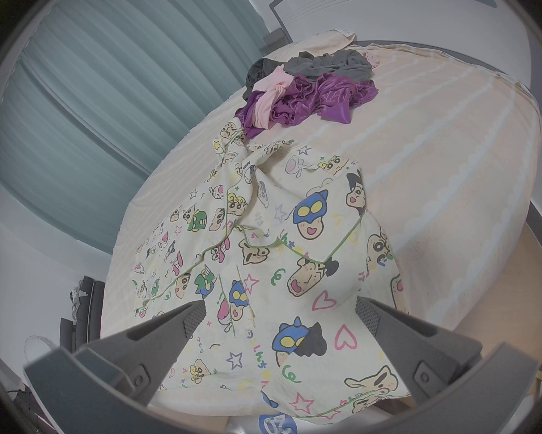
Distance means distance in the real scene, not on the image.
The spot at (293, 99) and the spot at (306, 84) are 4.5 cm apart.
The estimated depth of the spot at (293, 99) from the camera is 32.1 cm.
The front-to-back separation from the spot at (332, 259) back to the spot at (268, 280) is 2.7 cm.
The depth of the spot at (198, 332) is 19.0 cm.
Of the pair the spot at (306, 84) and the spot at (387, 108), the one farther out is the spot at (306, 84).
From the lens, the spot at (271, 94) is about 32.7 cm away.
